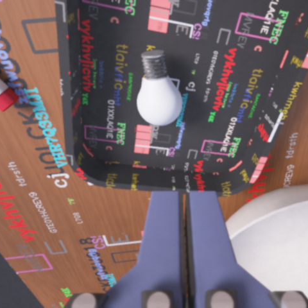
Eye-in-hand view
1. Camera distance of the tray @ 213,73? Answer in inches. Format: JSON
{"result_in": 6.7}
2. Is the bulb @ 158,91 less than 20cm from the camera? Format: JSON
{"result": true}
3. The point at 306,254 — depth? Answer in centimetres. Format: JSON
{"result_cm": 27.3}
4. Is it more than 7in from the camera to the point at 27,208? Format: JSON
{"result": true}
